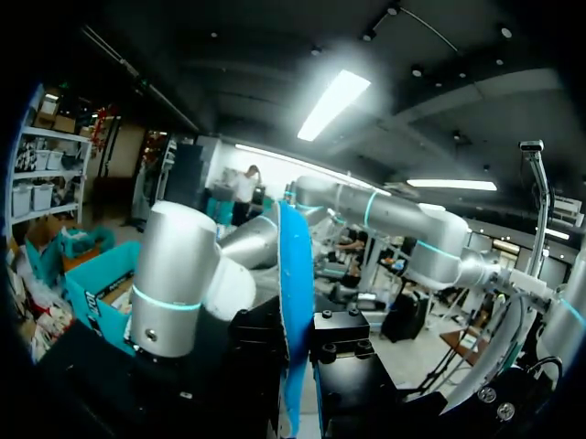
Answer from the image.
Need depth of pixel (289, 143) from the camera. Roughly is fine. Write numbers in words.
Answer:
fifteen feet
How far off is pixel (330, 146) from whoever took this picture? Roughly is fine. Write numbers in words.
Answer:
thirteen feet
Find the distance between pixel (379, 146) and the camera. Roughly is fine. Write numbers in words.
Answer:
twelve feet
From this vantage point, how far off is pixel (385, 348)? Roughly is fine. Write numbers in words.
Answer:
five feet
Depth estimate for pixel (384, 142), please. Roughly is fine. Write numbers in words.
Answer:
eleven feet
From the camera's point of view, which is nearer: pixel (286, 125) or pixel (358, 104)?
Answer:
pixel (358, 104)
Distance between pixel (286, 125) and pixel (330, 146) please
Roughly is fine. Write numbers in words.
Answer:
four feet
Based on this photo, what's the distance between pixel (358, 104) and pixel (385, 348)? Roughly is fine. Write numbers in words.
Answer:
ten feet
